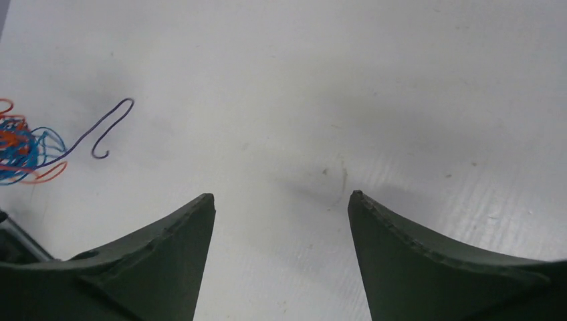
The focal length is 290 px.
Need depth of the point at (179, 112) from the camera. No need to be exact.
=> The point at (179, 112) is at a depth of 0.30 meters.
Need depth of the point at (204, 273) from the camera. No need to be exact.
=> The point at (204, 273) is at a depth of 0.27 meters.
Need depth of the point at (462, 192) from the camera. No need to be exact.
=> The point at (462, 192) is at a depth of 0.19 meters.
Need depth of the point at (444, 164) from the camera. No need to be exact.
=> The point at (444, 164) is at a depth of 0.19 meters.
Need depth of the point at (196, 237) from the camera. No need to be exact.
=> The point at (196, 237) is at a depth of 0.12 meters.
